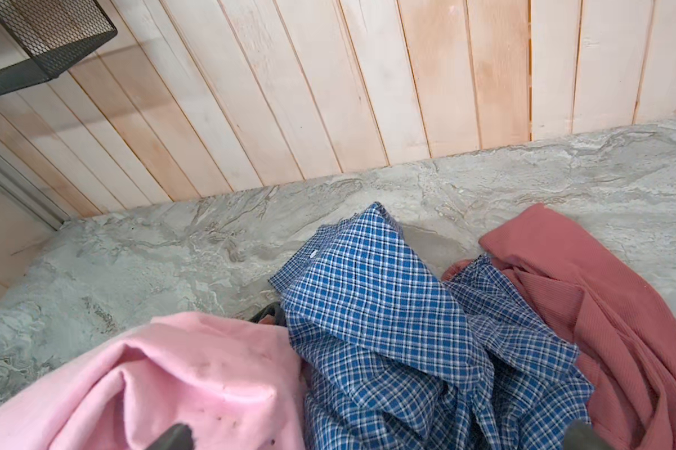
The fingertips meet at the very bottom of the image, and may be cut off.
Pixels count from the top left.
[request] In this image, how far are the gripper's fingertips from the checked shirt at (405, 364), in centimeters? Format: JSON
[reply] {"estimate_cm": 13.7}
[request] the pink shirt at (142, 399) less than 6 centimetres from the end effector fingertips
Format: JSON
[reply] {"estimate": false}
